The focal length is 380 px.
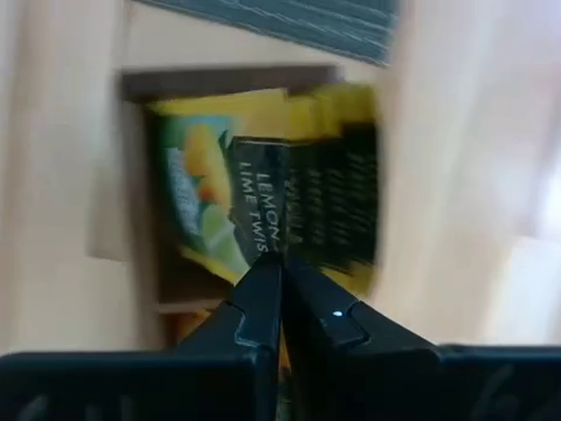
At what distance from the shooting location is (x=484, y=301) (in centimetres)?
22.7

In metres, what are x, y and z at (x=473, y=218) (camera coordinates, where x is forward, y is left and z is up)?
(0.216, -0.105, -0.004)

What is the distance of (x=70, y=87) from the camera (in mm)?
162

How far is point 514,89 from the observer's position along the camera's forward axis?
0.681ft

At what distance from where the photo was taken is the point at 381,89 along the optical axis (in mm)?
192

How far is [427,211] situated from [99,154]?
168 mm

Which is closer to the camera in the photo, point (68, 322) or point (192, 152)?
point (192, 152)

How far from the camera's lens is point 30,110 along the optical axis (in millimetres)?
160

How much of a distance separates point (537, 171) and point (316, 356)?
20.3 cm

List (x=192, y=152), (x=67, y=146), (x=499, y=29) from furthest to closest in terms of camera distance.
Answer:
(x=499, y=29)
(x=67, y=146)
(x=192, y=152)

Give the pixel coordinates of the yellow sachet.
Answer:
(230, 199)

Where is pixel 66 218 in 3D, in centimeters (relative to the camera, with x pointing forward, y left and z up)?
(17.1, 10.1, -0.4)

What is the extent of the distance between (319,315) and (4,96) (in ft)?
0.552

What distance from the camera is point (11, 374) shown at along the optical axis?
3.2 cm

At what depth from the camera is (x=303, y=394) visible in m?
0.084

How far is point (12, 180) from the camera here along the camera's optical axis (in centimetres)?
16.3

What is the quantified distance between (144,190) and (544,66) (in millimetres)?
214

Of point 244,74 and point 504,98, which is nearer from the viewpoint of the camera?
point 244,74
